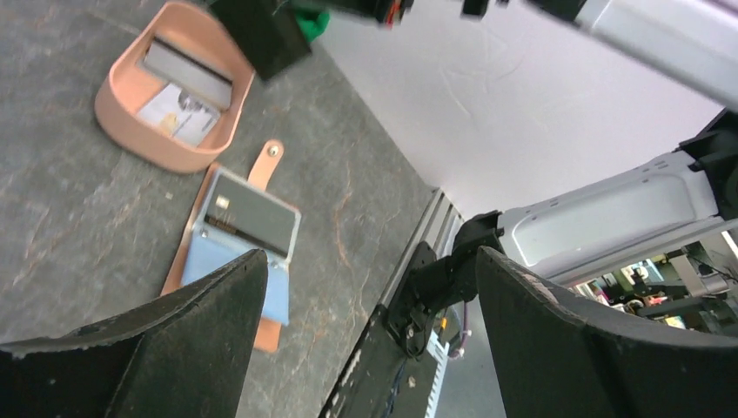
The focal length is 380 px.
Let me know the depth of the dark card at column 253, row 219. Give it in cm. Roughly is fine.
Around 35 cm
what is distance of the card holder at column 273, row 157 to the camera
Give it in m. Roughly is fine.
Around 0.40 m
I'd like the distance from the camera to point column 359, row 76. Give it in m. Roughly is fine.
Around 0.73 m
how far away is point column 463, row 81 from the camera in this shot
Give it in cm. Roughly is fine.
Around 68 cm
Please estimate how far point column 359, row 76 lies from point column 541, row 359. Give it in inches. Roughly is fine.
Around 28 in
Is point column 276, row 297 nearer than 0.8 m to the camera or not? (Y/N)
Y
